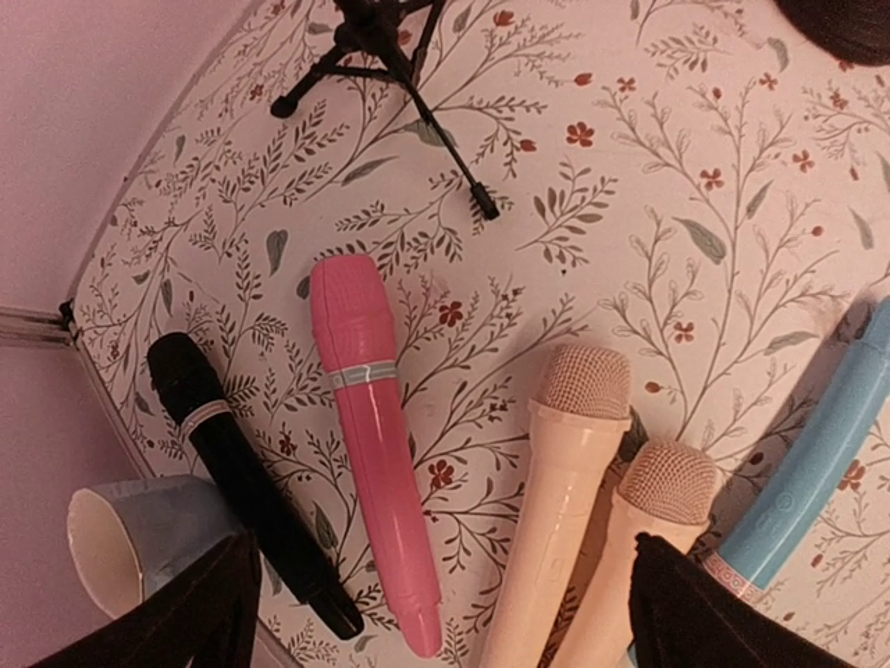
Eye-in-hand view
- Someone faces the lens and wants the pink microphone @ (373, 432). Starting from the cup @ (132, 536), which way should they reach, their right or left?
A) right
B) left
- B
- Rejecting the object shown lower in the frame, which of the cup @ (132, 536) or the pink microphone @ (373, 432) would be chosen?
A) the cup
B) the pink microphone
- B
- Is the x-value of the cup @ (132, 536) larger than that of the pink microphone @ (373, 432) in the image?
A) yes
B) no
- B
